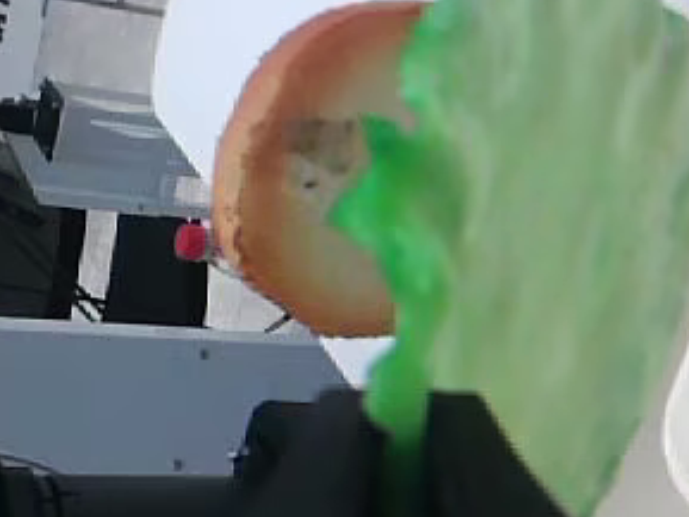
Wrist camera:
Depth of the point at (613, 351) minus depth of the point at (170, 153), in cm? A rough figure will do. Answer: -116 centimeters
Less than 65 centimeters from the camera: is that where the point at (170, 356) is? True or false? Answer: false
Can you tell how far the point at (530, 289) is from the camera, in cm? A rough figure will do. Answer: 13 centimeters
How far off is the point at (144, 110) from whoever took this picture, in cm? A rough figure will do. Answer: 127 centimeters
